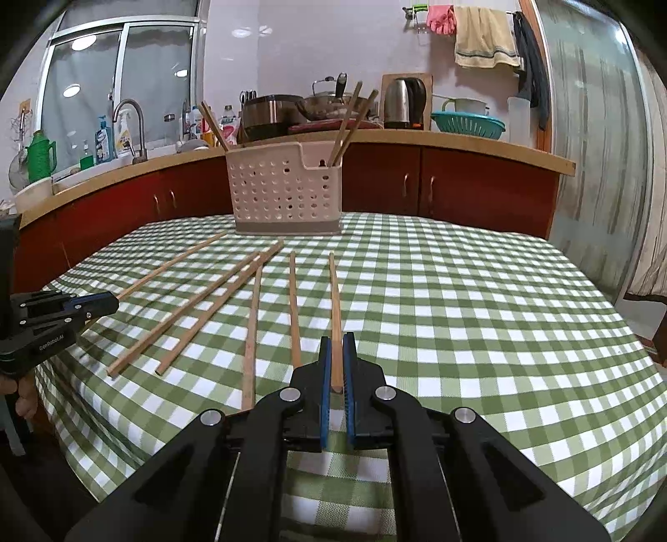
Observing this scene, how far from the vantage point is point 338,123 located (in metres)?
0.795

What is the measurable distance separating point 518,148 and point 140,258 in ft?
2.658

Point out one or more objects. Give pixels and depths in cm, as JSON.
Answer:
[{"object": "teal colander", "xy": [466, 125], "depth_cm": 67.8}, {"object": "basket", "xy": [285, 192], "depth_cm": 36.1}, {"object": "green checked tablecloth", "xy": [458, 333], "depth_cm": 18.7}, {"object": "red-fronted counter", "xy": [458, 184], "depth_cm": 56.0}]

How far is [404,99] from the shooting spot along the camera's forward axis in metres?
0.688

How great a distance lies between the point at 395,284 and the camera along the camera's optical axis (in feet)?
0.845

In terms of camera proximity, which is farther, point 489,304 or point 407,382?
point 489,304

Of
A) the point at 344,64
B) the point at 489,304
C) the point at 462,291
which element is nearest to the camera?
the point at 489,304

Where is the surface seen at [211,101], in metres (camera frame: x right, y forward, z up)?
(-0.765, 1.144, 1.106)

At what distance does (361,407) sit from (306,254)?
10.61 inches

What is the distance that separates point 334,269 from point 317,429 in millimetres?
226

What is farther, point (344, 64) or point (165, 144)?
point (165, 144)

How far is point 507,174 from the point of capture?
472 mm

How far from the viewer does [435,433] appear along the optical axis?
0.200 ft

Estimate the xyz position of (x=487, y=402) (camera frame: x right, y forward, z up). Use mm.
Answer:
(95, 126, -76)

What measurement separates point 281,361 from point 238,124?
4.398 ft

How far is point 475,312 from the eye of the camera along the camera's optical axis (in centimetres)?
21.0

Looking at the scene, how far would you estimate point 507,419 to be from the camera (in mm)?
113

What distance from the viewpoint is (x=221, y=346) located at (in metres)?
0.179
